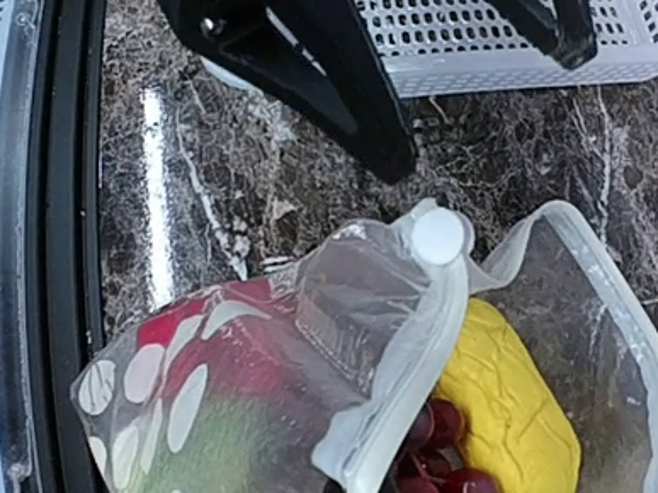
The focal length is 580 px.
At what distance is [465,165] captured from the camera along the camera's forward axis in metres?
0.371

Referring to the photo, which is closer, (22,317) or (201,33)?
(201,33)

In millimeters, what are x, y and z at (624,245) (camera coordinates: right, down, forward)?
(196, 2, 354)

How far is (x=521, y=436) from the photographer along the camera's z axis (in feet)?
0.677

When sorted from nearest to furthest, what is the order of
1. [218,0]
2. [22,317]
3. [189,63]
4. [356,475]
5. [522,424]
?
[356,475], [218,0], [522,424], [22,317], [189,63]

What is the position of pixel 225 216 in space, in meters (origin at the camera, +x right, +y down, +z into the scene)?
(-0.066, -0.019, 0.369)

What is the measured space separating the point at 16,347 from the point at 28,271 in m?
0.053

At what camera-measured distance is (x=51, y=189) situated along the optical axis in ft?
1.238

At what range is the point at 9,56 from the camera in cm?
40.3

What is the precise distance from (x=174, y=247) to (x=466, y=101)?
0.716 ft

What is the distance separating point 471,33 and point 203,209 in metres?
0.228

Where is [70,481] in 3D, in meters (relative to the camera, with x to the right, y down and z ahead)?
(-0.167, 0.153, 0.332)

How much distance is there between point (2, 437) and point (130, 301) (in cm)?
13.4

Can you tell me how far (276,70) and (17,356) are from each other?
0.304 m

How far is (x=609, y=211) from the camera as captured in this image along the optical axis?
0.360 meters

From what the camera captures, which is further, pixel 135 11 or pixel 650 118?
pixel 135 11

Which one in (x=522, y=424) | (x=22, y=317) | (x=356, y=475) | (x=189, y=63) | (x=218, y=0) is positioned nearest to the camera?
(x=356, y=475)

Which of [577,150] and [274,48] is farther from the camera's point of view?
[577,150]

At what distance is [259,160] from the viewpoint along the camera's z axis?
37.7 cm

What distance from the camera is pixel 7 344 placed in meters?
0.352

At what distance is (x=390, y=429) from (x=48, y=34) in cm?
43.8

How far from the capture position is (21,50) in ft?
1.325

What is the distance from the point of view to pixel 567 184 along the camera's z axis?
1.199 feet
